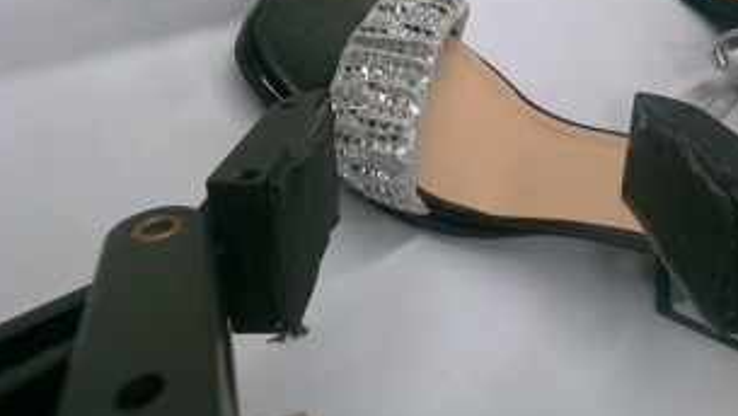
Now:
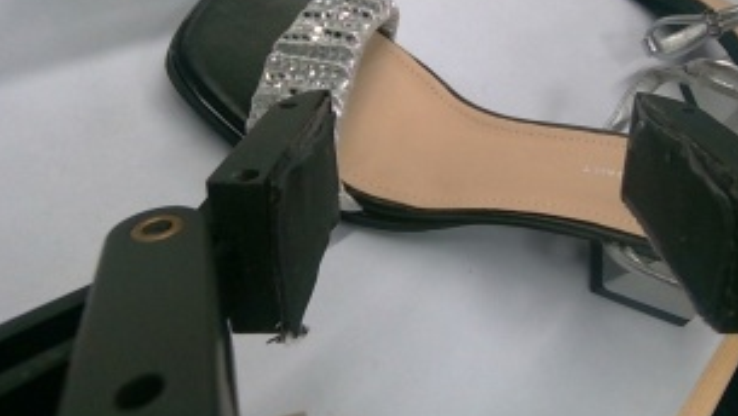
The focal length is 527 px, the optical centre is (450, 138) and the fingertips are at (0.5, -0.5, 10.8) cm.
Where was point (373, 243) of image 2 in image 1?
[438, 248]
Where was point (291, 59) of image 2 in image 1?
[369, 52]
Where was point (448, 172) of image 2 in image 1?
[521, 180]
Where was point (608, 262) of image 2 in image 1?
[673, 282]
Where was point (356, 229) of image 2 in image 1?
[421, 234]
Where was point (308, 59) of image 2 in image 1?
[386, 53]
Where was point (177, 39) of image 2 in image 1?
[247, 27]
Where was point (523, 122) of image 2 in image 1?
[594, 130]
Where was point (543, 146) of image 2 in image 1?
[612, 156]
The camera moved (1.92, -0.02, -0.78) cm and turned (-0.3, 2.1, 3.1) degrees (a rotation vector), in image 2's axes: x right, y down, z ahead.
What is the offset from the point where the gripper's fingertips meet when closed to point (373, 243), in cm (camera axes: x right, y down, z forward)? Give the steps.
In image 1: (438, 248)
Lens distortion: small
With the camera's turn undone = (438, 248) rotated by (0.3, -2.1, -3.1) degrees = (425, 246)
Disparity in x = 425 - 373 = 52 px
Pixels from centre = 425 - 450 = -25 px
Depth = (focal length * move right - pixels from centre * move ahead) / disparity = (527 * 1.92 - (-25) * (-0.78)) / 52 = (1011.84 - 19.5) / 52 = 992.34 / 52 = 19.1 cm
Right of the camera = (x - centre x) * depth / focal length = (373 - 450) * 19.1 / 527 = -2.8 cm
Down from the camera = (y - centre y) * depth / focal length = (243 - 138) * 19.1 / 527 = 3.8 cm
Offset = (right, down, depth) - fingertips = (-2.8, 3.8, 19.1) - (0.5, -0.5, 10.8) = (-3.3, 4.3, 8.3) cm
Between the fingers? no
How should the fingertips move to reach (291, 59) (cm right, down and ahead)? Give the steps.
In image 1: (369, 52)
Lens distortion: small
With the camera's turn undone = (369, 52) rotated by (0.3, -2.1, -3.1) degrees = (344, 54)
Disparity in x = 344 - 291 = 53 px
Pixels from centre = 344 - 450 = -106 px
Depth = (focal length * move right - pixels from centre * move ahead) / disparity = (527 * 1.92 - (-106) * (-0.78)) / 53 = (1011.84 - 82.68) / 53 = 929.16 / 53 = 17.5 cm
Right of the camera = (x - centre x) * depth / focal length = (291 - 450) * 17.5 / 527 = -5.3 cm
Down from the camera = (y - centre y) * depth / focal length = (59 - 138) * 17.5 / 527 = -2.6 cm
Offset = (right, down, depth) - fingertips = (-5.3, -2.6, 17.5) - (0.5, -0.5, 10.8) = (-5.8, -2.1, 6.7) cm
Between the fingers? no
